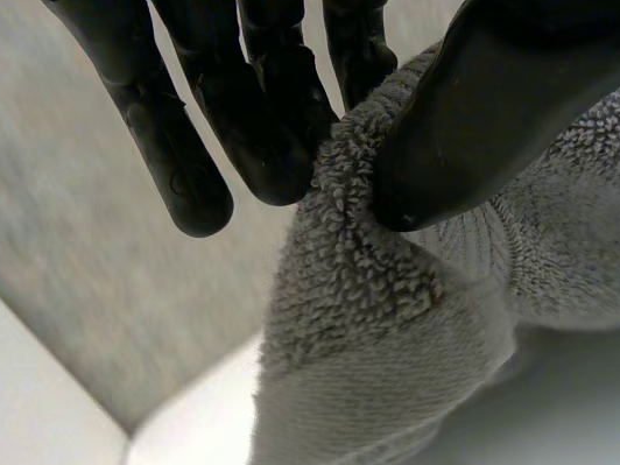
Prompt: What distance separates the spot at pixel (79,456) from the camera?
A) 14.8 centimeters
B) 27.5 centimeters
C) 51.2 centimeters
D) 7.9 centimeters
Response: C) 51.2 centimeters

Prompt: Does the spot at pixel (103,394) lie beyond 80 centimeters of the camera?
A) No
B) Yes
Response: A) No

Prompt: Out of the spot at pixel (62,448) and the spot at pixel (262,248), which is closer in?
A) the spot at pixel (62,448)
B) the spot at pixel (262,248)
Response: A) the spot at pixel (62,448)

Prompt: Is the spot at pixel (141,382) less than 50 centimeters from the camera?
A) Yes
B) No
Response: B) No

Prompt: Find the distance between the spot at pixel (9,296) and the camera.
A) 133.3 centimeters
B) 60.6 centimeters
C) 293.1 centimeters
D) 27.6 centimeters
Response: B) 60.6 centimeters

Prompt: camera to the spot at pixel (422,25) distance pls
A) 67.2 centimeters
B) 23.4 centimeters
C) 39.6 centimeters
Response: A) 67.2 centimeters

